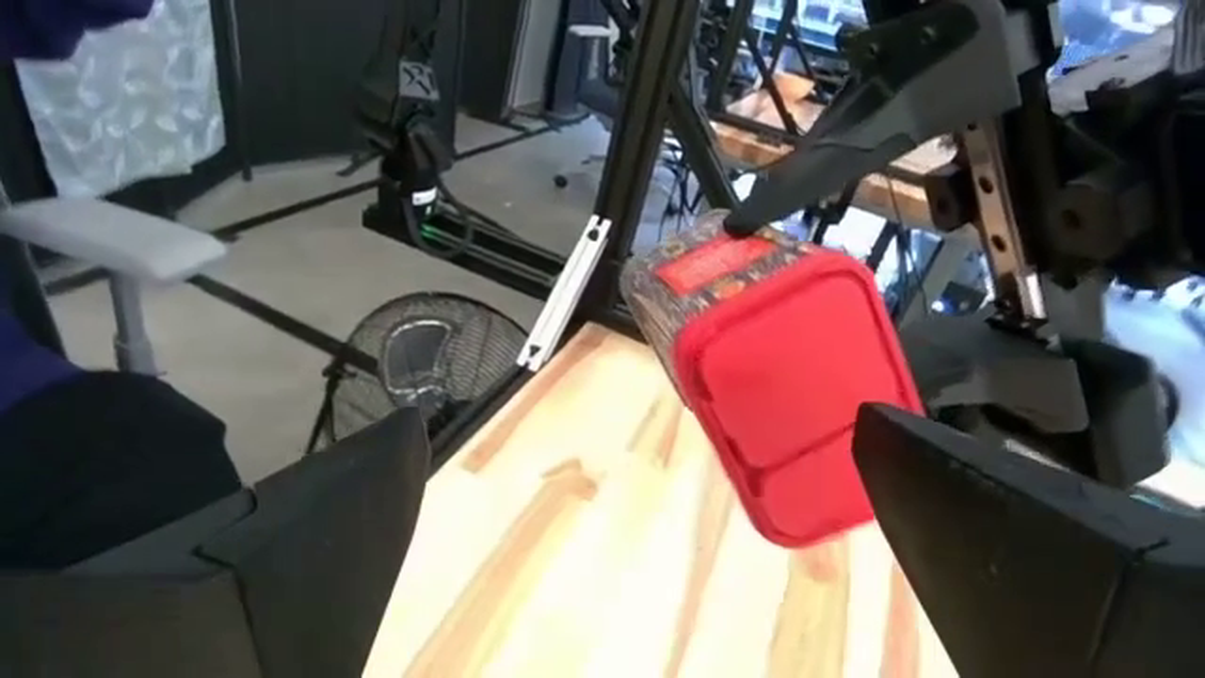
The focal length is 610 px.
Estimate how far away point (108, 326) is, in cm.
173.6
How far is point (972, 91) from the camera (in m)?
0.150
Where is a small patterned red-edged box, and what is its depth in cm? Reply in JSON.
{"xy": [759, 311], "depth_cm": 12.9}
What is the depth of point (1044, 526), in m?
0.072
